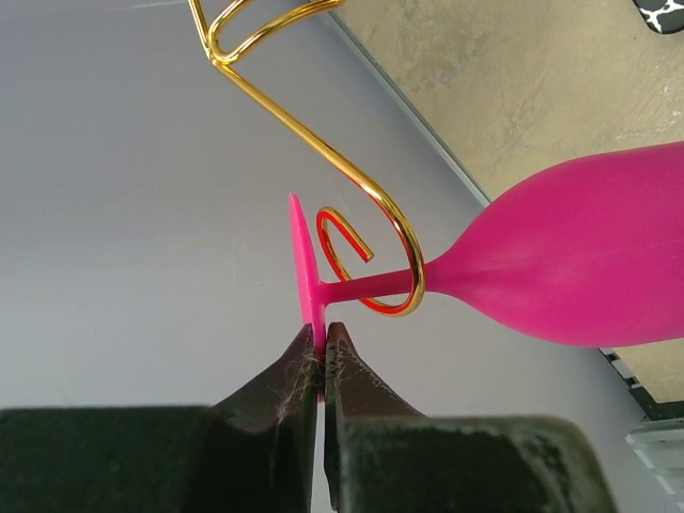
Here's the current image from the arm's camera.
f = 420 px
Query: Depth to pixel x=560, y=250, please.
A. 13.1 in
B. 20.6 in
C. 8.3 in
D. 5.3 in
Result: D.
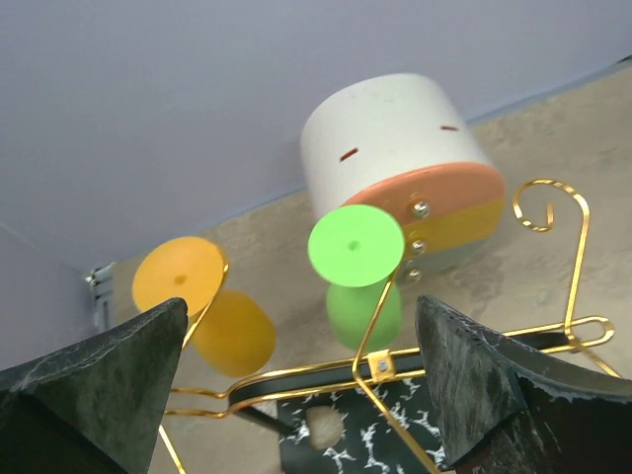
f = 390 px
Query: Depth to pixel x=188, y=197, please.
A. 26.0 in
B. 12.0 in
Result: A.
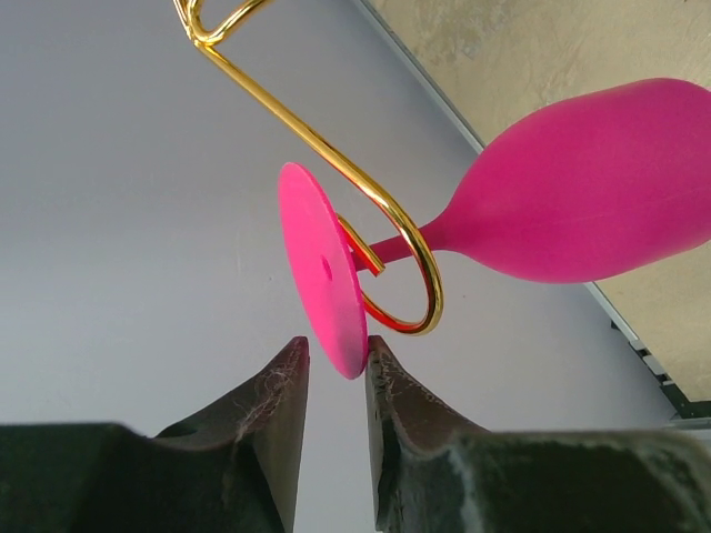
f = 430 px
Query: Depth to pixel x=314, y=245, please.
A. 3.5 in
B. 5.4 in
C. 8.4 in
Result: B.
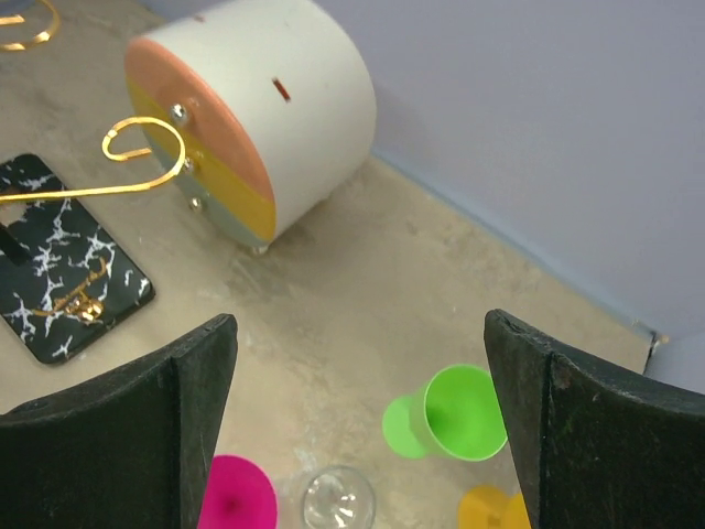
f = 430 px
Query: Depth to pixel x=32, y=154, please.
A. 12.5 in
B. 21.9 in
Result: B.
